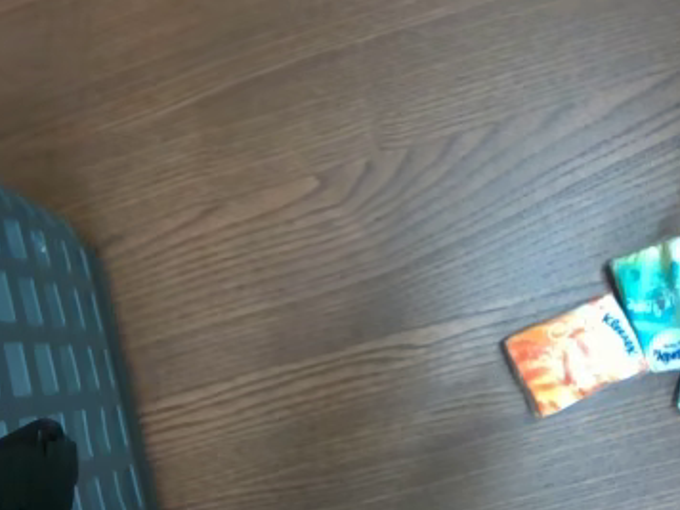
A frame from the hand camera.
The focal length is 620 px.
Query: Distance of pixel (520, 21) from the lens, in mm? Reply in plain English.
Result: The distance from the camera to pixel (520, 21) is 432 millimeters.
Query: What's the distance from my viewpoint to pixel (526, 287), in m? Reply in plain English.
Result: Pixel (526, 287) is at a depth of 0.405 meters.
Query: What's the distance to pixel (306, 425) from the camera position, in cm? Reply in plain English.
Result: In camera coordinates, pixel (306, 425) has a depth of 42.2 centimeters.
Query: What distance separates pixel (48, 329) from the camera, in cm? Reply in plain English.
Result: From the viewpoint of this photo, pixel (48, 329) is 35.3 centimeters away.
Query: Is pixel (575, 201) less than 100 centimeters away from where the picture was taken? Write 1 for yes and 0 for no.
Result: 1
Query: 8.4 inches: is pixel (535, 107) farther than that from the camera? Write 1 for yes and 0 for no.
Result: 1
